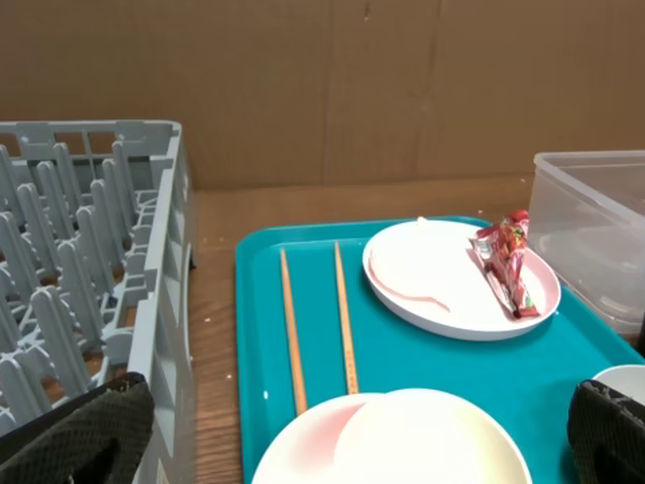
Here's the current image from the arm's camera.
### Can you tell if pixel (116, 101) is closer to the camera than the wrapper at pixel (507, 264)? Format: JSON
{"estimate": false}

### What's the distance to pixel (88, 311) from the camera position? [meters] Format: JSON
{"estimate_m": 0.320}

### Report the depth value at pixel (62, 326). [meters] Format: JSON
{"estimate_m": 0.261}

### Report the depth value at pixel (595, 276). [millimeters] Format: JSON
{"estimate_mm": 388}

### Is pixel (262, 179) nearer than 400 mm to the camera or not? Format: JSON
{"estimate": false}

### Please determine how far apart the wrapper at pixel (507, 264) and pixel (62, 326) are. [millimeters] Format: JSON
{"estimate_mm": 350}

